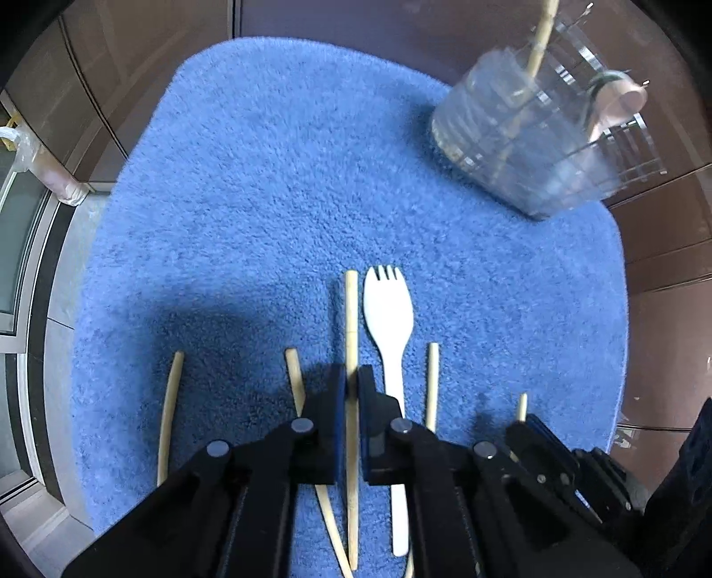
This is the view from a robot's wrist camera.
camera distance difference point [279, 410] vs point [378, 439]	5.2 cm
depth of point [195, 104]	13.3 cm
camera-to-point [169, 294] distance	11.9 cm
point [195, 104] → point [279, 410] length	20.9 cm
point [372, 404] depth value	9.4 cm
point [219, 386] depth value	12.1 cm
